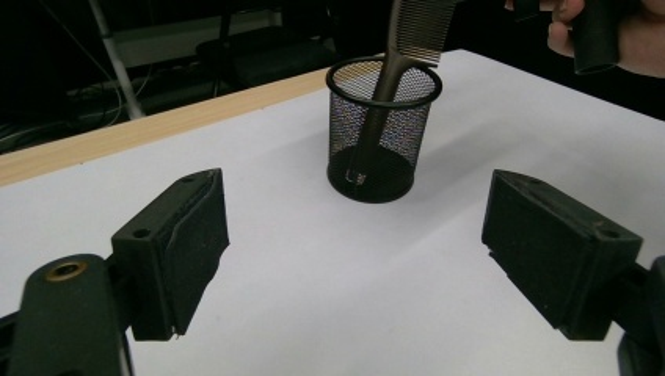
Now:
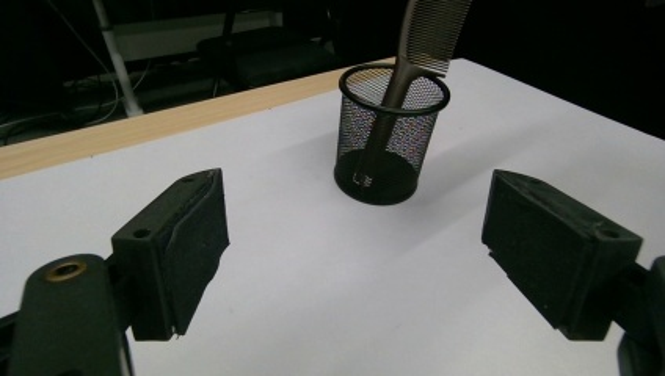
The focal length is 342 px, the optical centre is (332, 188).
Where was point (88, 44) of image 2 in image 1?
[90, 52]
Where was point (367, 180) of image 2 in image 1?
[360, 178]
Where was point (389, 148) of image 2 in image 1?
[381, 143]
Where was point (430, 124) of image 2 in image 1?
[422, 117]
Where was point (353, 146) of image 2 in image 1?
[345, 143]
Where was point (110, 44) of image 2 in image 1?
[111, 51]
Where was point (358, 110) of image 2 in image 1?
[347, 105]
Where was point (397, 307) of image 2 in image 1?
[392, 310]
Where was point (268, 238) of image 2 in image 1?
[259, 241]
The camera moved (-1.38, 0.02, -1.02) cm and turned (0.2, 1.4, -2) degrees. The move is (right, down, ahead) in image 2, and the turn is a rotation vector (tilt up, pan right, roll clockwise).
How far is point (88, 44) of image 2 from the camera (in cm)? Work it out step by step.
Match in image 1: (90, 52)
Lens distortion: small
With the camera's turn undone = (90, 52) rotated by (-0.2, -1.4, 2) degrees = (83, 42)
Disparity in x = 83 - 88 = -5 px, too small to triangulate
Depth by eye ≈ 142.5 cm
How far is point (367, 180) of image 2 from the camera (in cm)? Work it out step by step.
Match in image 1: (360, 178)
Lens distortion: small
With the camera's turn undone = (360, 178) rotated by (-0.2, -1.4, 2) degrees = (352, 180)
Disparity in x = 352 - 367 = -15 px
Pixels from centre = 352 - 332 = 20 px
Depth = (focal length × move right - pixels from centre × move ahead) / disparity = (342 × (-1.38) - 20 × (-1.02)) / (-15) = (-471.96 - (-20.4)) / (-15) = -451.56 / (-15) = 30.1 cm
